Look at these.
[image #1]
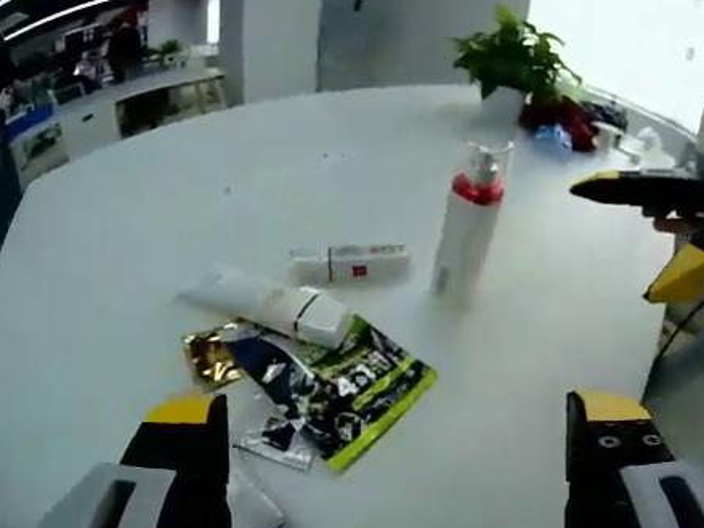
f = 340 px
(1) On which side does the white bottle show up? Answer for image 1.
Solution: right
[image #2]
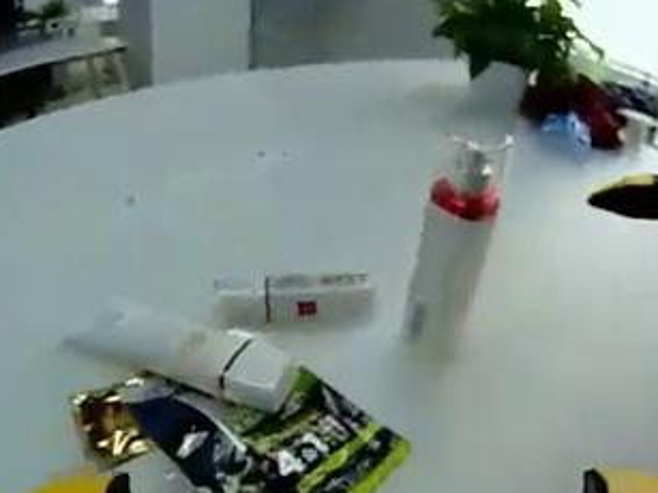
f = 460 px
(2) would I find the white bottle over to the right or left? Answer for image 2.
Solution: right
